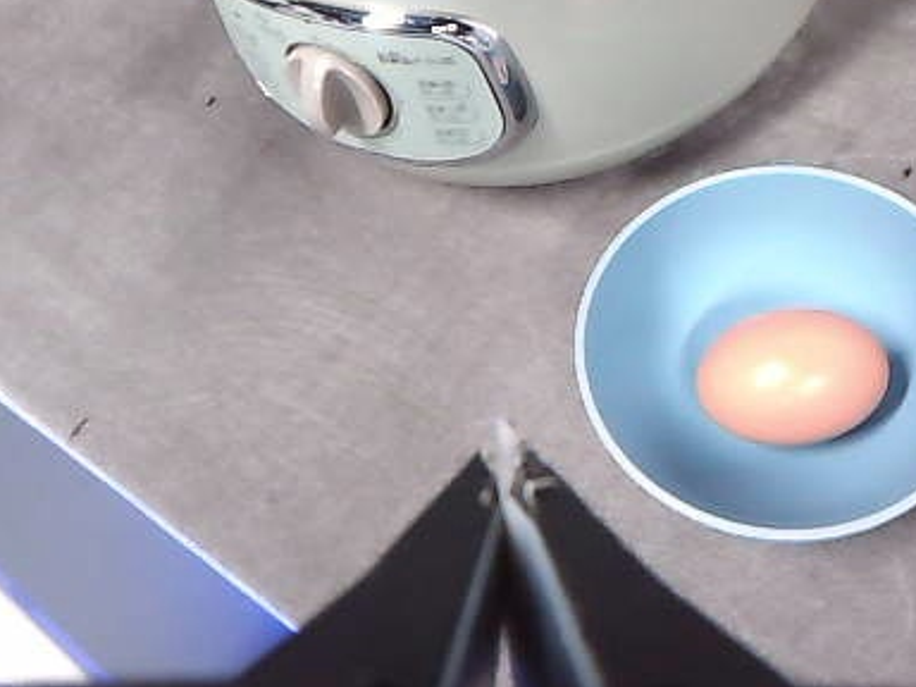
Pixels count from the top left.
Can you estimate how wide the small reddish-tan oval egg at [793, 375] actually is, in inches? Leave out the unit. 2.3
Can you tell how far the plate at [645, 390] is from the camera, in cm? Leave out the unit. 35.3
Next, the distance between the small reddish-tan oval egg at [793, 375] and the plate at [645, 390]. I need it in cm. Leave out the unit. 4.8
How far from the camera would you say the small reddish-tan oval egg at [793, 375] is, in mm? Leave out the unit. 332
